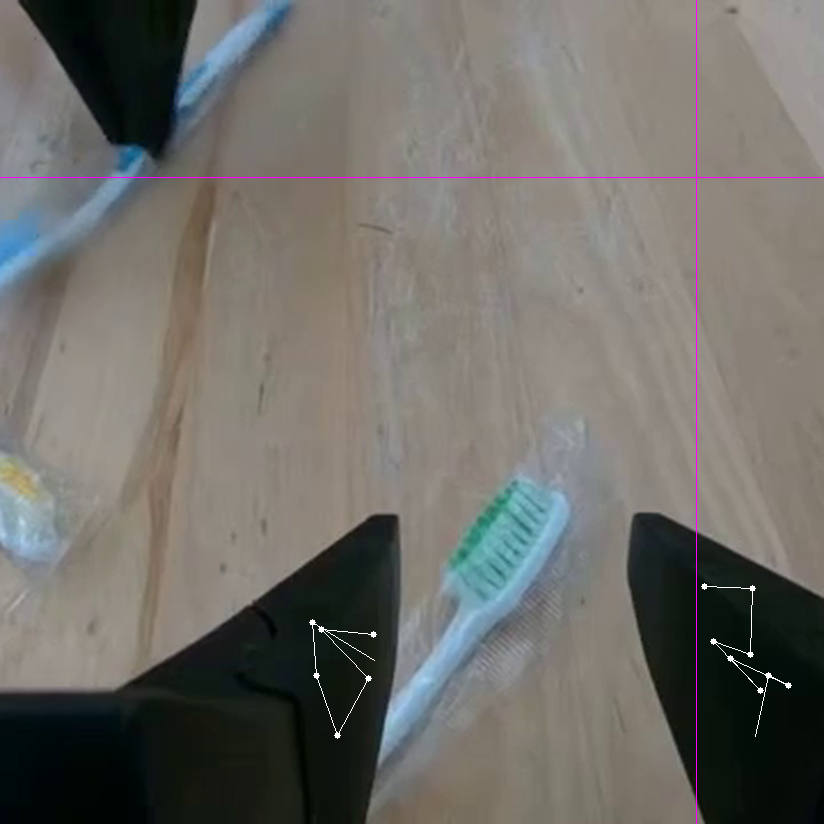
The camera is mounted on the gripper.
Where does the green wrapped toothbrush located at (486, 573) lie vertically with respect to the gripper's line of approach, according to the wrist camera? 2.9cm down
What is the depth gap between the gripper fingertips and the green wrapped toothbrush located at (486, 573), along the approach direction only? About 3.7cm
